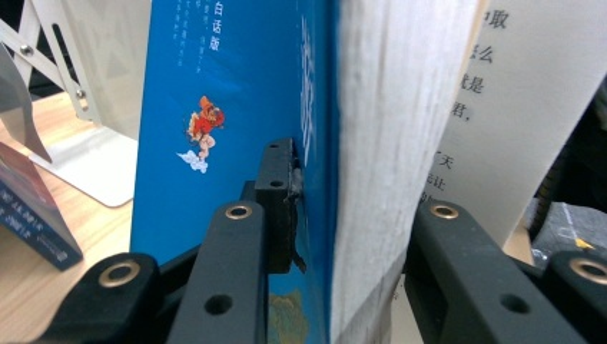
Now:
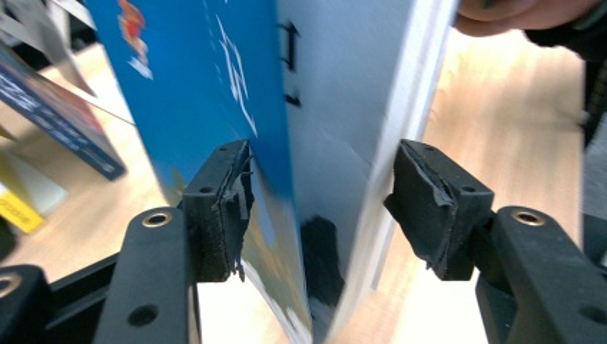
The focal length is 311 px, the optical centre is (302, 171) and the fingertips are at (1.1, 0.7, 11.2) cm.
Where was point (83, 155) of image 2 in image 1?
[36, 243]
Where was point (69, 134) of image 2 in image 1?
[24, 218]
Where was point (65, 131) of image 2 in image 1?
[20, 215]
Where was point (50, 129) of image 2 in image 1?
[4, 215]
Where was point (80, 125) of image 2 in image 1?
[33, 201]
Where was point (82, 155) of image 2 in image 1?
[34, 244]
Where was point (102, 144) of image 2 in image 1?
[57, 225]
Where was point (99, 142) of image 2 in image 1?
[54, 224]
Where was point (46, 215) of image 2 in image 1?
out of view
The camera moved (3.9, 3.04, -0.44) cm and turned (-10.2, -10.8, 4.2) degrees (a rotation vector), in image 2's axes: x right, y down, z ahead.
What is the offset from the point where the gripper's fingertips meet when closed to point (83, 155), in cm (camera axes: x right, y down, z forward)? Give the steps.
Same point in image 1: (36, 243)
Lens distortion: small
With the camera's turn undone = (36, 243) rotated by (10.2, 10.8, -4.2) degrees = (133, 195)
Disparity in x = 133 − 83 = 50 px
Pixels from centre = 133 − 302 = -169 px
Depth = (focal length × move right − pixels from centre × move ahead) / disparity = (311 × 3.9 − (-169) × (-0.44)) / 50 = (1212.9 − 74.36) / 50 = 1138.54 / 50 = 22.8 cm
Right of the camera = (x − centre x) × depth / focal length = (83 − 302) × 22.8 / 311 = -16.1 cm
Down from the camera = (y − centre y) × depth / focal length = (155 − 171) × 22.8 / 311 = -1.2 cm
From the fingertips = (right, down, depth) − fingertips = (-16.1, -1.2, 22.8) − (1.1, 0.7, 11.2) = (-17.2, -1.9, 11.6) cm
Between the fingers? no
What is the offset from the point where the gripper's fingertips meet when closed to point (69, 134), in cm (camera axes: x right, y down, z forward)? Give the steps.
Same point in image 1: (24, 218)
Lens distortion: small
With the camera's turn undone = (24, 218) rotated by (10.2, 10.8, -4.2) degrees = (120, 175)
Disparity in x = 120 − 69 = 51 px
Pixels from centre = 120 − 302 = -182 px
Depth = (focal length × move right − pixels from centre × move ahead) / disparity = (311 × 3.9 − (-182) × (-0.44)) / 51 = (1212.9 − 80.08) / 51 = 1132.82 / 51 = 22.2 cm
Right of the camera ≈ -16.8 cm
Down from the camera ≈ -2.7 cm
From the fingertips = (right, down, depth) − fingertips = (-16.8, -2.7, 22.2) − (1.1, 0.7, 11.2) = (-17.9, -3.4, 11.0) cm
Between the fingers? no
